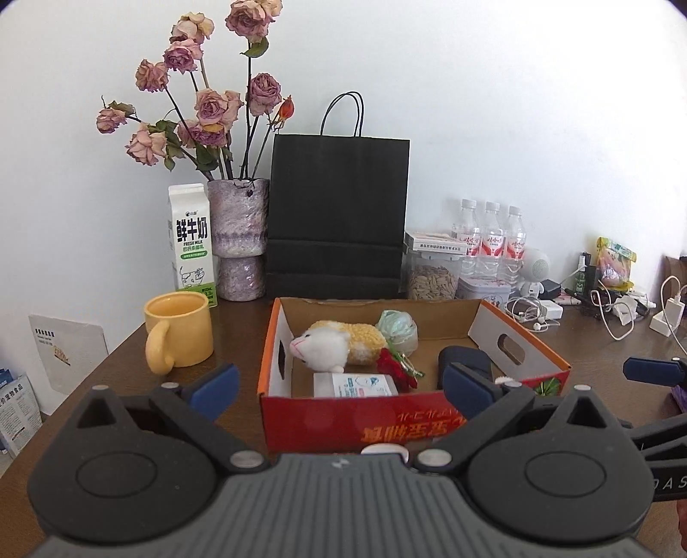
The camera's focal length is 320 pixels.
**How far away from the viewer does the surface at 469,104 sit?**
~0.606 metres

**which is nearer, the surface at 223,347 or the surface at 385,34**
the surface at 223,347

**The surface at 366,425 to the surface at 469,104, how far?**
~0.696 metres

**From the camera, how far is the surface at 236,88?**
~0.583 metres

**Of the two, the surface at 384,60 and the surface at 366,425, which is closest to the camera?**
the surface at 366,425

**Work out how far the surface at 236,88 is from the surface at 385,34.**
~0.358 metres

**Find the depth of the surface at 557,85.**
~0.579 metres

